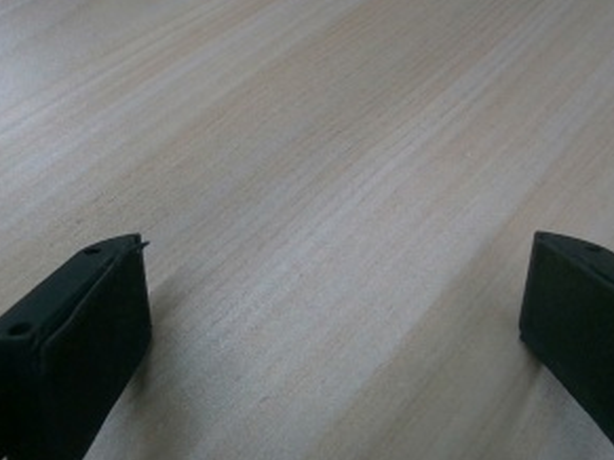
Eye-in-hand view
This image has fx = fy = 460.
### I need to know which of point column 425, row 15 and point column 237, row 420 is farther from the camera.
Point column 425, row 15.

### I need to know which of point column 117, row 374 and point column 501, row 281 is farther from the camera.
Point column 501, row 281.

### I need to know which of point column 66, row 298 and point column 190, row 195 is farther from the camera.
Point column 190, row 195.

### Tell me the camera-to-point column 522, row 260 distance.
113 millimeters.

